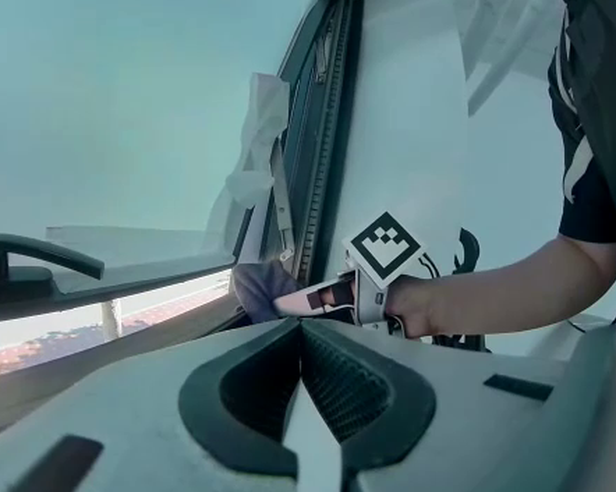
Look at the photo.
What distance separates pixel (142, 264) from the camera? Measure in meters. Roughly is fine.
Its depth is about 0.27m.
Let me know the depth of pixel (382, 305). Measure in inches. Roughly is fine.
Looks like 8in.
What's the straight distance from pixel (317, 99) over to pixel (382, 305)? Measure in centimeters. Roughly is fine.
I'd say 43cm.
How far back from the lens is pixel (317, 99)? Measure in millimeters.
Around 392mm.
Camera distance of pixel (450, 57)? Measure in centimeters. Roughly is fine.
It's 33cm away.
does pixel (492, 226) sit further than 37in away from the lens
no
